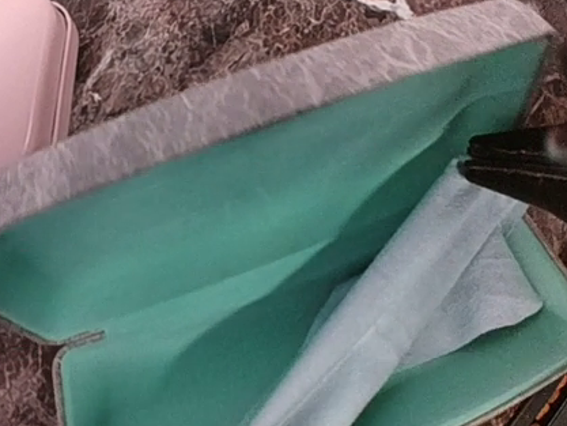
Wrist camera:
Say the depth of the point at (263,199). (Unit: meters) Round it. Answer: Estimated at 0.12 meters.
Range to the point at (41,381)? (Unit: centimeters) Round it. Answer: It's about 14 centimeters away.
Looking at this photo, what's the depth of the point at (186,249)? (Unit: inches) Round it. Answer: Somewhere near 5 inches.
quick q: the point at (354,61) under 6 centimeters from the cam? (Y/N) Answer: N
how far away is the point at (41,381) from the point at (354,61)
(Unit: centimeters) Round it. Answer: That's roughly 15 centimeters.
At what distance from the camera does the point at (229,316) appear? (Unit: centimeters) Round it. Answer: Its depth is about 15 centimeters.
